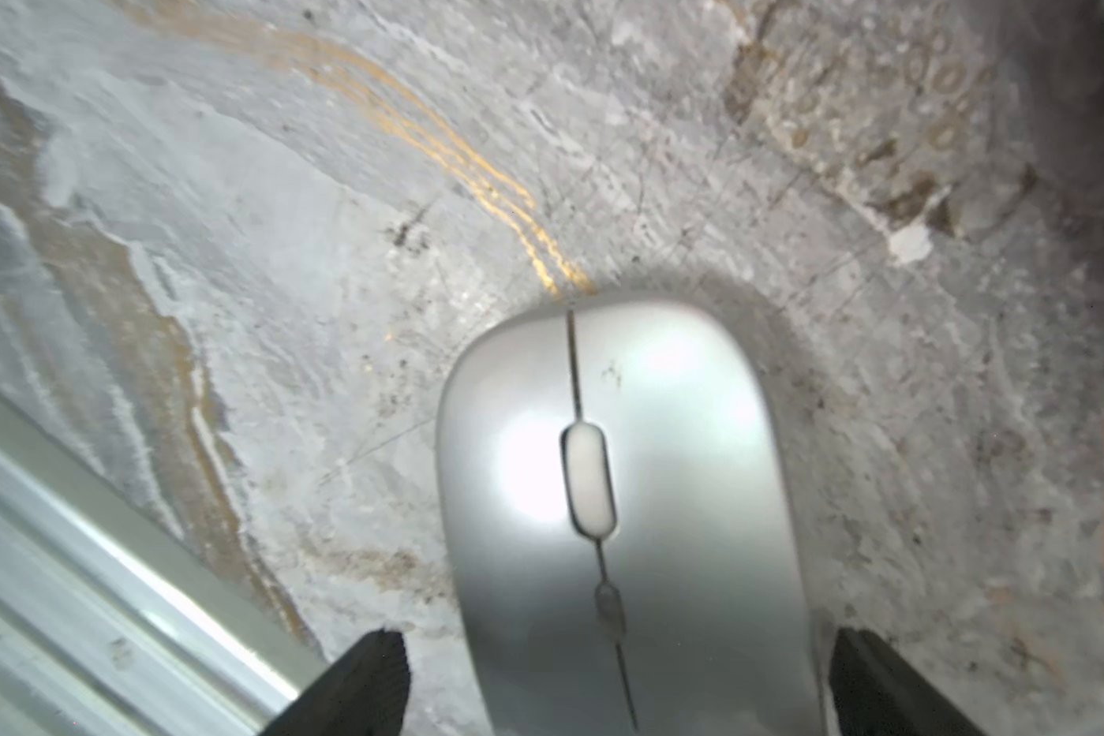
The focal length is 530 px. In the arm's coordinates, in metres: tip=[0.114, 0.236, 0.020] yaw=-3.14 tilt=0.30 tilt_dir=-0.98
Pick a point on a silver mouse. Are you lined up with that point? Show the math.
Silver mouse: at (626, 511)
Where the gripper would land: (628, 657)
Error right in the image ~ 0.001 m
Error up in the image ~ 0.030 m
Image right, in the arm's axes = (cos(yaw), sin(yaw)) = (cos(-3.14), sin(-3.14)) = (-1.000, -0.002)
Image up, in the arm's axes = (-sin(yaw), cos(yaw)) = (0.002, -1.000)
Move = error right * image right + error up * image up = 0.001 * (-1.000, -0.002) + 0.030 * (0.002, -1.000) = (-0.001, -0.030) m
Goal = tip + move = (0.114, 0.236) + (-0.001, -0.030) = (0.113, 0.206) m
Length of the move = sqrt((-0.001)**2 + (-0.030)**2) = 0.030 m
Lined up (within 0.02 m)? 0.030 >= 0.02, so no
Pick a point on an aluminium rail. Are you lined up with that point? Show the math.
Aluminium rail: at (61, 546)
Where the gripper would land: (628, 657)
Error right in the image ~ -0.146 m
Error up in the image ~ -0.003 m
Image right, in the arm's axes = (cos(yaw), sin(yaw)) = (cos(-3.14), sin(-3.14)) = (-1.000, -0.002)
Image up, in the arm's axes = (-sin(yaw), cos(yaw)) = (0.002, -1.000)
Move = error right * image right + error up * image up = -0.146 * (-1.000, -0.002) + (-0.003) * (0.002, -1.000) = (0.146, 0.003) m
Goal = tip + move = (0.114, 0.236) + (0.146, 0.003) = (0.260, 0.239) m
Length of the move = sqrt(0.146**2 + 0.003**2) = 0.146 m
Lined up (within 0.02 m)? 0.146 >= 0.02, so no
